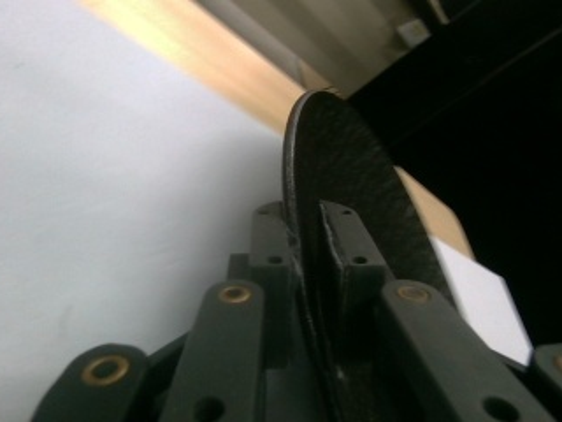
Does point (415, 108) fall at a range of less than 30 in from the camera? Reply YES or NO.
NO.
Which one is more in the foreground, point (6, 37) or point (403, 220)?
point (6, 37)
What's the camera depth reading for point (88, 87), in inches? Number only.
4.5
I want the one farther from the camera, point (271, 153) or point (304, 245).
point (271, 153)
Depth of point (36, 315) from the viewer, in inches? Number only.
3.1
